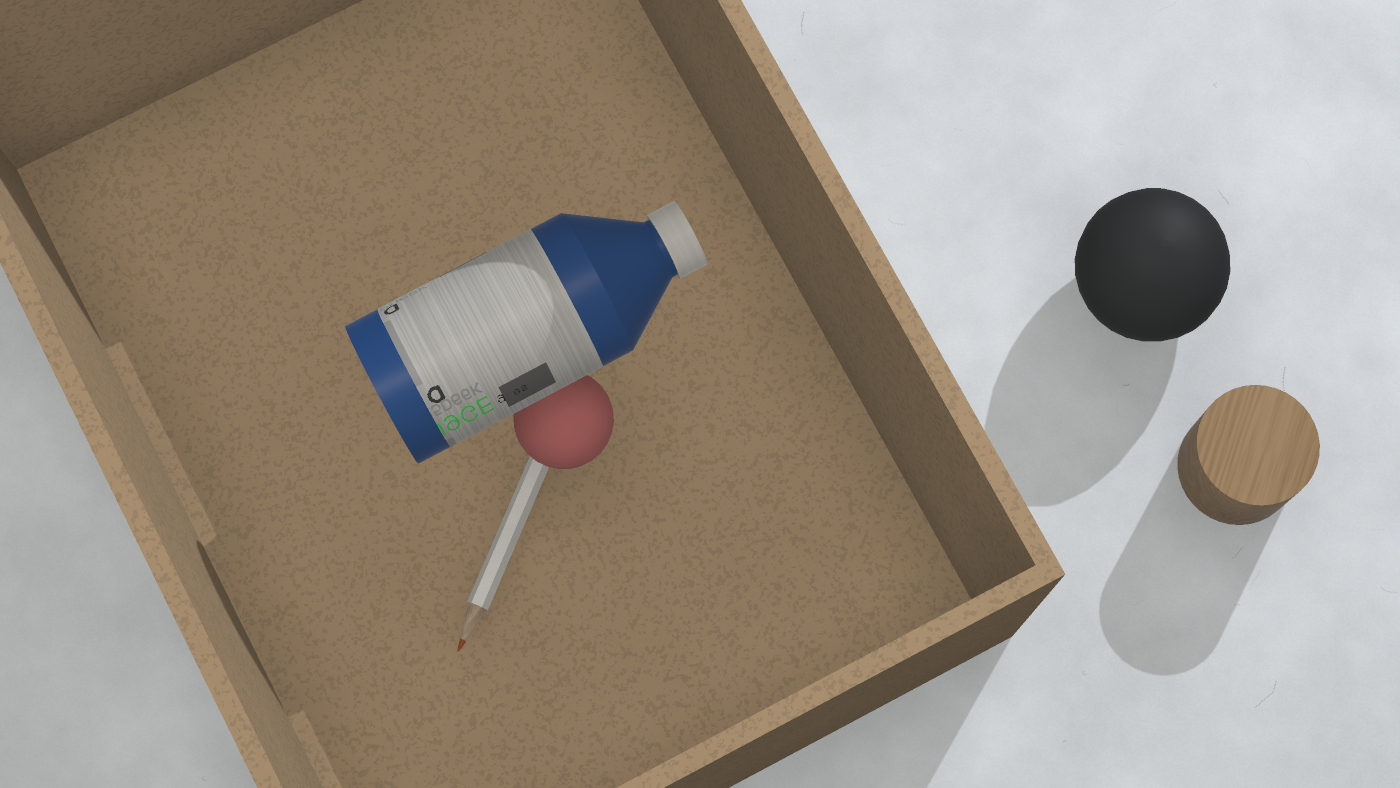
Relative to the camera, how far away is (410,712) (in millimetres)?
1168

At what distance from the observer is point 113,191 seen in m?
1.220

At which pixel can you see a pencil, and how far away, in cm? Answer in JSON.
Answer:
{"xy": [503, 546], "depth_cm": 117.6}

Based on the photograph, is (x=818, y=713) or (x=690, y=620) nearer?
(x=818, y=713)

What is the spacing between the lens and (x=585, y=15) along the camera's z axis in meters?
1.240

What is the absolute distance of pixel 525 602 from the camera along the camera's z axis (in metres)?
1.179

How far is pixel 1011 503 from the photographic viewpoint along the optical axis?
40.17 inches

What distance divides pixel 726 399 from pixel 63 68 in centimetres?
31.7

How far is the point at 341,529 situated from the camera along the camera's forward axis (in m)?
1.186

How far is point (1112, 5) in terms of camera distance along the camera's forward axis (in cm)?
124.5

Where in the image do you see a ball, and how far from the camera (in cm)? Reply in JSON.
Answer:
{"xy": [567, 425], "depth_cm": 114.6}

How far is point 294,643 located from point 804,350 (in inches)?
10.10

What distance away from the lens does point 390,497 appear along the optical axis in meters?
1.189

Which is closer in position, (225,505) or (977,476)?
(977,476)

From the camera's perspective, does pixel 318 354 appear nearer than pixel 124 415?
No

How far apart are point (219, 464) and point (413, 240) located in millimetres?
131

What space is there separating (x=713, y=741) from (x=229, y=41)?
1.353 feet

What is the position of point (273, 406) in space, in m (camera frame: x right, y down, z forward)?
(-0.187, 0.005, 1.198)

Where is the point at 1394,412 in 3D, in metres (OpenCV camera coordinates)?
(0.307, 0.008, 1.203)
